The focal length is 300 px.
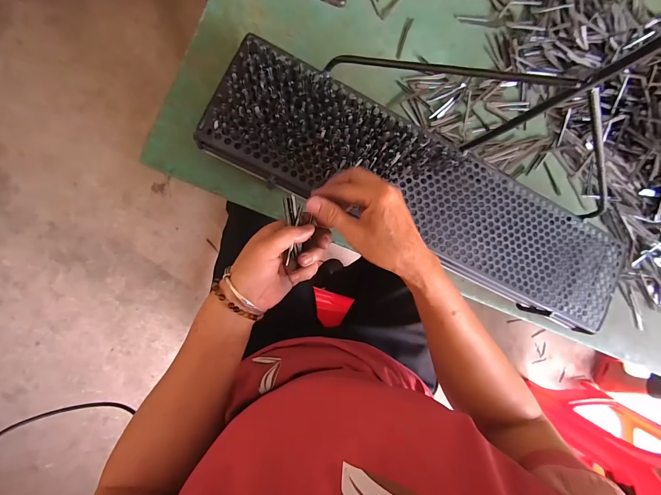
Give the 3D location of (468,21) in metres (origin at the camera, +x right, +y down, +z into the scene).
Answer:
(0.220, -0.360, 0.486)

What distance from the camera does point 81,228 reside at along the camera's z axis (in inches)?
36.64

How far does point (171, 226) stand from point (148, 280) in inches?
7.96

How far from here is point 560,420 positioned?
103.4cm

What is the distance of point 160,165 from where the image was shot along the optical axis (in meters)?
0.397

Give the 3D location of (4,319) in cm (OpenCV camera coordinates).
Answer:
(-95.5, 21.0, 89.3)

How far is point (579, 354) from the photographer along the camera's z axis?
1.289 metres

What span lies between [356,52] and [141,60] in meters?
0.840

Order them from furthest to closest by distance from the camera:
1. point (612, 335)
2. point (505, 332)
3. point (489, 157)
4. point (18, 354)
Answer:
point (505, 332) > point (18, 354) > point (612, 335) > point (489, 157)

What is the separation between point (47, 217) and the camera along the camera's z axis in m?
0.920

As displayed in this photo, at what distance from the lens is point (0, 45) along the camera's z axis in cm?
91.3

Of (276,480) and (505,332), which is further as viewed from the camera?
(505,332)

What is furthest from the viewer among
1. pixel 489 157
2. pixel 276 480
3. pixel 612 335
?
pixel 612 335

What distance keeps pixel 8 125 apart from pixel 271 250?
3.662ft

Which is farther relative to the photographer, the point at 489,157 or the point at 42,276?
the point at 42,276

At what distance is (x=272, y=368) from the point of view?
0.375 metres

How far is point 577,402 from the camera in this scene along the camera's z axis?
4.001 feet

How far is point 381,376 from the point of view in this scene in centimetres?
38.7

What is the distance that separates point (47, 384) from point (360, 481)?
1142 mm

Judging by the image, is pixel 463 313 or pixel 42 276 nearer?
pixel 463 313

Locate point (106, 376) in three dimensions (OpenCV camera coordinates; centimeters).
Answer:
(-69.6, 40.2, 94.6)

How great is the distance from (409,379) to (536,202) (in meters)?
0.304

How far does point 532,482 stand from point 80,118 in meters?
1.234
